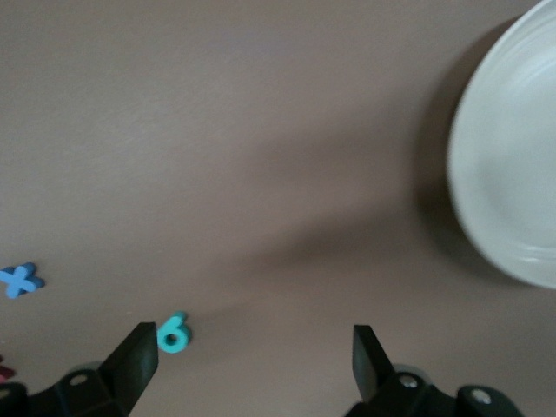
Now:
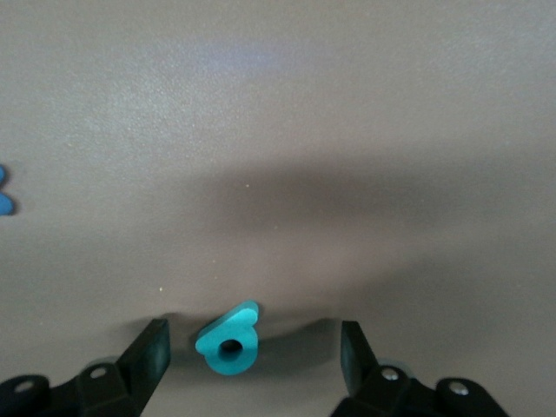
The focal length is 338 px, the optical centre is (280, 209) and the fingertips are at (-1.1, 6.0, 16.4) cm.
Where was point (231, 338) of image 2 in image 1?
[170, 333]
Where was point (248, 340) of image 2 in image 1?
[180, 333]
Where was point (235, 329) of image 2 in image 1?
[171, 328]
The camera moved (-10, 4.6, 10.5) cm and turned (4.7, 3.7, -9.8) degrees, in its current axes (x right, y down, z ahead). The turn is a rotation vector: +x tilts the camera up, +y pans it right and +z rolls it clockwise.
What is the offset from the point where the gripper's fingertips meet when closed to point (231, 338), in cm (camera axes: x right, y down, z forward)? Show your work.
Same point in image 1: (170, 333)
Lens distortion: small
Without the rotation = (170, 333) rotated by (-4.7, -3.7, 9.8) degrees = (118, 345)
Parallax in x = 118 - 231 = -113 px
Pixels from centre = 118 - 280 = -162 px
Depth = (focal length * move right - pixels from centre * move ahead) / parallax = (338 * (-10) - (-162) * 10.5) / (-113) = (-3380 - (-1701)) / (-113) = -1679 / (-113) = 14.9 cm
Right of the camera = (x - centre x) * depth / focal length = (231 - 280) * 14.9 / 338 = -2.2 cm
Down from the camera = (y - centre y) * depth / focal length = (338 - 209) * 14.9 / 338 = 5.7 cm
Offset = (right, down, depth) - fingertips = (-2.2, 5.7, 14.9) - (-1.1, 6.0, 16.4) = (-1.1, -0.3, -1.5) cm
Between the fingers? yes
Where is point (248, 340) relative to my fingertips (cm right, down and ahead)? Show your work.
Same point in image 1: (180, 333)
Lens distortion: small
Without the rotation = (180, 333) rotated by (-4.7, -3.7, 9.8) degrees = (129, 347)
Parallax in x = 129 - 248 = -119 px
Pixels from centre = 129 - 280 = -151 px
Depth = (focal length * move right - pixels from centre * move ahead) / parallax = (338 * (-10) - (-151) * 10.5) / (-119) = (-3380 - (-1585.5)) / (-119) = -1794.5 / (-119) = 15.1 cm
Right of the camera = (x - centre x) * depth / focal length = (248 - 280) * 15.1 / 338 = -1.4 cm
Down from the camera = (y - centre y) * depth / focal length = (340 - 209) * 15.1 / 338 = 5.9 cm
Offset = (right, down, depth) - fingertips = (-1.4, 5.9, 15.1) - (-1.1, 6.0, 16.4) = (-0.3, -0.1, -1.3) cm
Between the fingers? yes
